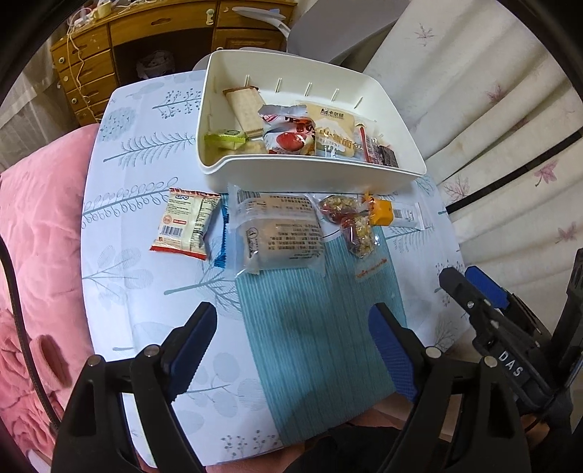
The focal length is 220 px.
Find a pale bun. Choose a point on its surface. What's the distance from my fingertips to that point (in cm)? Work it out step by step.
Where the fingertips would meet: at (289, 304), depth ≈ 13.1 cm
Pale bun: at (278, 233), depth ≈ 22.0 cm
Ahead = object depth − fingertip depth = 22.0 − 13.1 = 8.9 cm
Right of the fingertips ≈ -1.1 cm
Down from the fingertips ≈ -4.8 cm
Total distance = √(ahead² + right² + down²) = √(8.9² + (-1.1)² + (-4.8)²) = 10.2 cm
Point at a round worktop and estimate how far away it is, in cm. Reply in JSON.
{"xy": [120, 203], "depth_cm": 22.5}
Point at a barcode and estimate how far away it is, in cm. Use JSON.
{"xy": [172, 230], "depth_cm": 22.9}
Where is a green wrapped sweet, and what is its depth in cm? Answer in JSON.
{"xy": [224, 140], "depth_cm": 24.1}
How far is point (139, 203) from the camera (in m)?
0.233
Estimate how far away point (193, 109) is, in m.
0.292
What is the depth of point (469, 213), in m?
0.343
